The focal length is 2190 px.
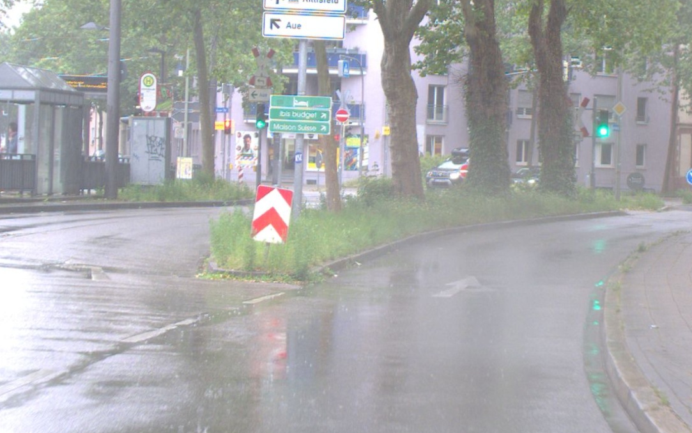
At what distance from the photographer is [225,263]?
31.9m

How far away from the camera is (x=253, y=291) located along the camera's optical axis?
30246mm

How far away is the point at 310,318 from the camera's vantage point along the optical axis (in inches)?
1198

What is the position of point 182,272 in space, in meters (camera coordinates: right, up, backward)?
(-2.26, -0.77, -30.34)

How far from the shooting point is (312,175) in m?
30.4

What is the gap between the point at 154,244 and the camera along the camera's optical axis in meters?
35.4

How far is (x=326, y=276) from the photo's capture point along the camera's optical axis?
1177 inches

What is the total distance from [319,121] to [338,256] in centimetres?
410

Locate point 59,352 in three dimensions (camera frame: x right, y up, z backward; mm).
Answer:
(-2206, -1036, -16834)

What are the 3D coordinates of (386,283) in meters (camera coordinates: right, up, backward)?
(0.66, -1.07, -35.79)

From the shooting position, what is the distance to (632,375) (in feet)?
53.6

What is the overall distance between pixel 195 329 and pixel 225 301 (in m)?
0.57

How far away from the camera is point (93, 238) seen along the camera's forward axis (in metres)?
35.6

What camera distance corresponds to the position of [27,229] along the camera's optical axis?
36.9 meters
